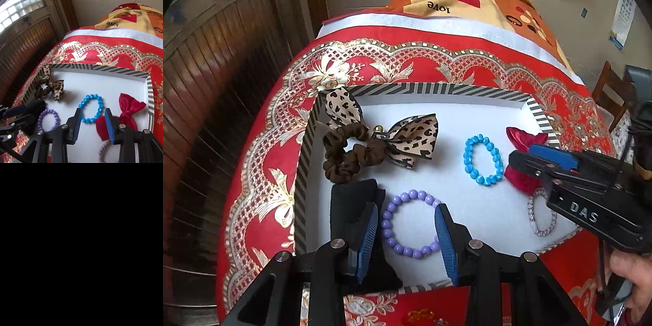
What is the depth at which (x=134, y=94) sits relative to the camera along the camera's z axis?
16.0 cm

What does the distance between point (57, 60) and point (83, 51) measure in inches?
4.87

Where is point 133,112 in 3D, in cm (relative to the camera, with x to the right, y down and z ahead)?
(9.3, 5.5, 12.0)

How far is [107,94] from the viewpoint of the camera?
0.597 feet

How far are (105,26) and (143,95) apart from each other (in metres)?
0.309

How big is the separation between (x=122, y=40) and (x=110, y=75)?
0.148 m

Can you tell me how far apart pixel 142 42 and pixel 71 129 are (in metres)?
0.310

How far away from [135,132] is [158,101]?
14.9cm

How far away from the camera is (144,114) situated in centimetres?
12.5

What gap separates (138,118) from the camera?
126mm

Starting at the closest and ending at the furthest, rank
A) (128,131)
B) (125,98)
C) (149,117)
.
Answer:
(128,131), (149,117), (125,98)

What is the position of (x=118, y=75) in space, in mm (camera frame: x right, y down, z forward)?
(93, -15, 196)

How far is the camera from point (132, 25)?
22.8 centimetres

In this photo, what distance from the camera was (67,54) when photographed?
0.325 m

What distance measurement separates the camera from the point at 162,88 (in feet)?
0.464

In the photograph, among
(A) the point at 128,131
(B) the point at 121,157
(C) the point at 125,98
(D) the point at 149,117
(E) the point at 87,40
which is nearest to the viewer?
(B) the point at 121,157

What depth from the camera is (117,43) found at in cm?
24.2

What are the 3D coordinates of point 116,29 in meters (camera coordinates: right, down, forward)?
(0.127, -0.212, 0.259)

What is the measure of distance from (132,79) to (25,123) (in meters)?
0.252

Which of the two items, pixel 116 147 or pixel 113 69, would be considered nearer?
pixel 116 147

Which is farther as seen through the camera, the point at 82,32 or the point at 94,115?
the point at 82,32

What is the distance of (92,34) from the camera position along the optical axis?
0.995 feet

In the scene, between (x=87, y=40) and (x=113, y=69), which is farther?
(x=87, y=40)
